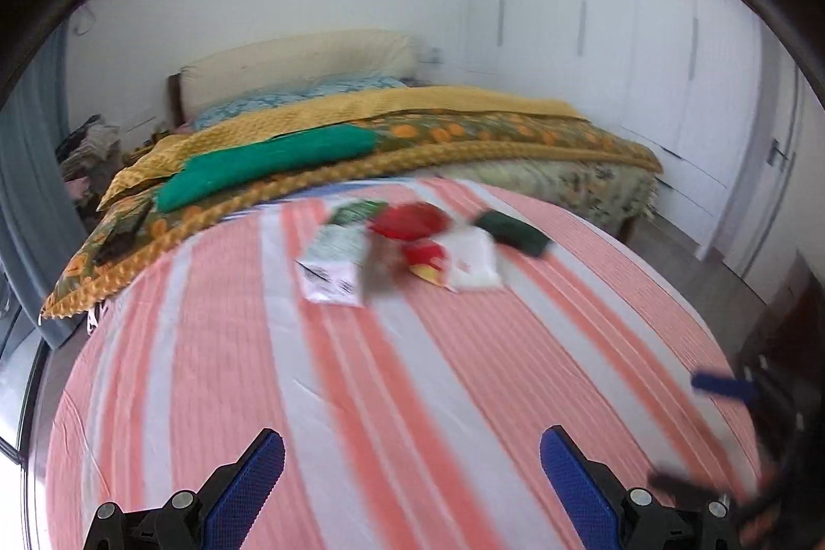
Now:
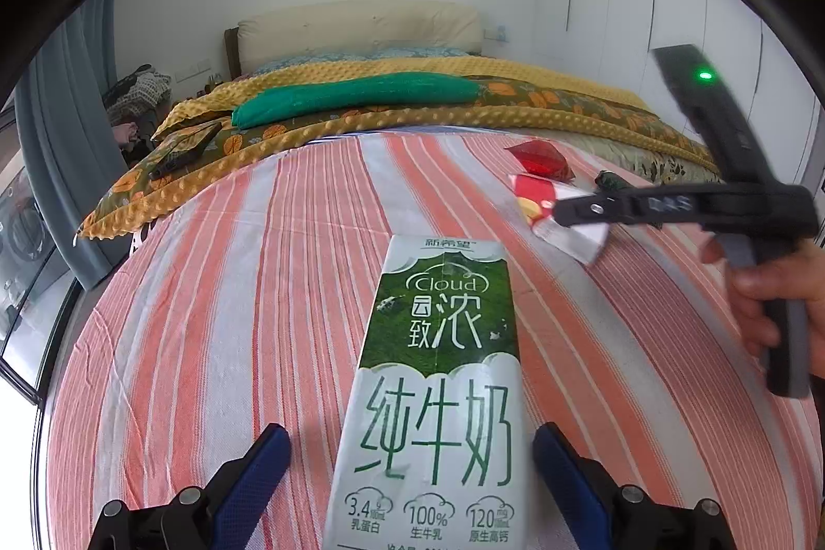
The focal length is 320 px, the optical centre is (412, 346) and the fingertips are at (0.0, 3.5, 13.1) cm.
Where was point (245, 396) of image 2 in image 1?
[169, 466]
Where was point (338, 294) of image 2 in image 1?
[225, 383]
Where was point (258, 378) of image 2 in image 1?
[176, 452]
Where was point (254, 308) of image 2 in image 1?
[171, 397]
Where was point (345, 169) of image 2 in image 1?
[243, 252]
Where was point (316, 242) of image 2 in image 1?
[213, 335]
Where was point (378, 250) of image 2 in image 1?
[261, 345]
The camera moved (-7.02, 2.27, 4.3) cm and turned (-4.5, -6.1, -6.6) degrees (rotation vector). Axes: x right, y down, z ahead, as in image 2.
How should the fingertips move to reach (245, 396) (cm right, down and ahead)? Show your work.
Same point in image 1: (169, 466)
Lens distortion: too large to triangulate
Depth ≈ 12.5 cm
Right of the camera ≈ -7.4 cm
Down from the camera ≈ 2.2 cm
From the fingertips = (right, down, depth) - fingertips = (-7.4, 2.2, 12.5) - (0.0, 3.5, 13.1) = (-7.4, -1.3, -0.6) cm
Is that point where the fingertips would close? no
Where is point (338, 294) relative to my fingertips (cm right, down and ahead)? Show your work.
Same point in image 1: (225, 383)
Lens distortion: too large to triangulate
Depth ≈ 16.0 cm
Right of the camera ≈ -3.9 cm
Down from the camera ≈ -2.7 cm
From the fingertips = (right, down, depth) - fingertips = (-3.9, -2.7, 16.0) - (0.0, 3.5, 13.1) = (-3.9, -6.2, 2.9) cm
Is that point where the fingertips would close? no
